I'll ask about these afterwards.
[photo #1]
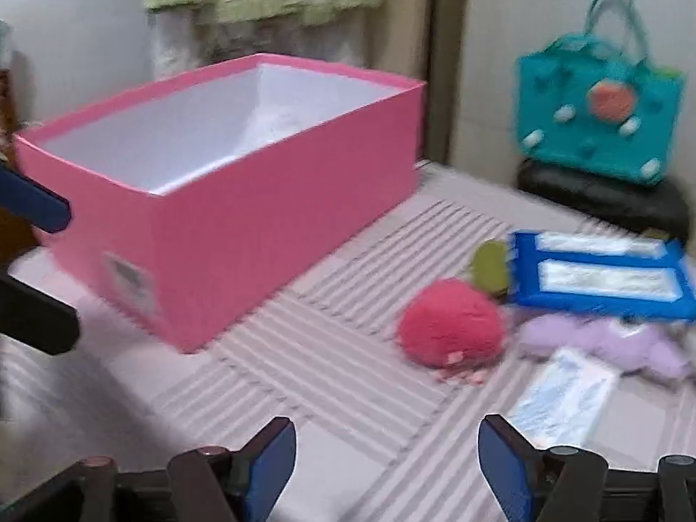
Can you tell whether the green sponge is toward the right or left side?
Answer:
right
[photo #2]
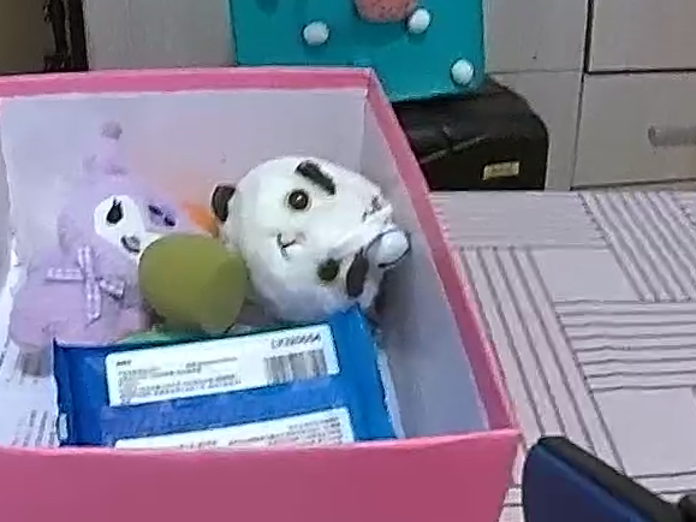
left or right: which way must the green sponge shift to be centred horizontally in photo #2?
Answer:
right
